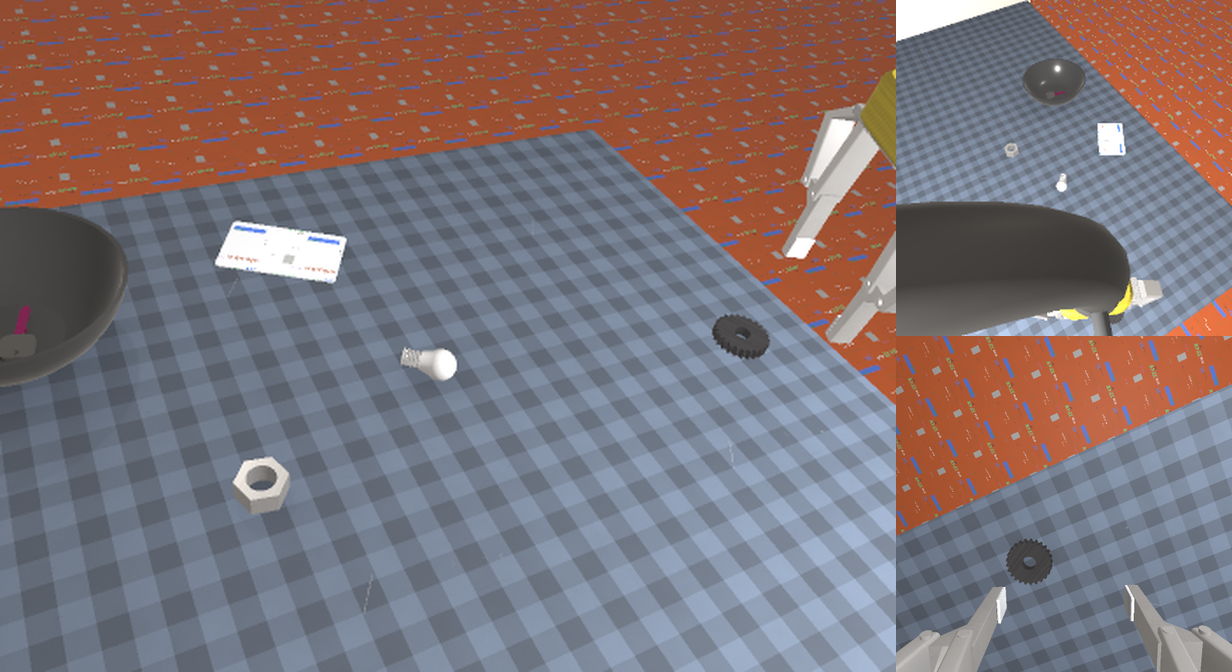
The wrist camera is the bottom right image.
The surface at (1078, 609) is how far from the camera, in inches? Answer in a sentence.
Along the camera's viewing axis, the surface at (1078, 609) is 9.2 in out.
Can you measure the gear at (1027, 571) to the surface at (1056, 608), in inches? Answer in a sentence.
Going straight from the gear at (1027, 571) to the surface at (1056, 608) covers 1.9 in.
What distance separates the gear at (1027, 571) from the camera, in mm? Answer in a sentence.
The distance from the camera to the gear at (1027, 571) is 222 mm.
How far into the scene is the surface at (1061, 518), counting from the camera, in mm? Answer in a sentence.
The surface at (1061, 518) lies at roughly 220 mm from the camera.
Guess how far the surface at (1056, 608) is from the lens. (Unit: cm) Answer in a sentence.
From the viewpoint of this photo, the surface at (1056, 608) is 23.5 cm away.
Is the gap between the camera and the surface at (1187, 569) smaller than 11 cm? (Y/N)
N.
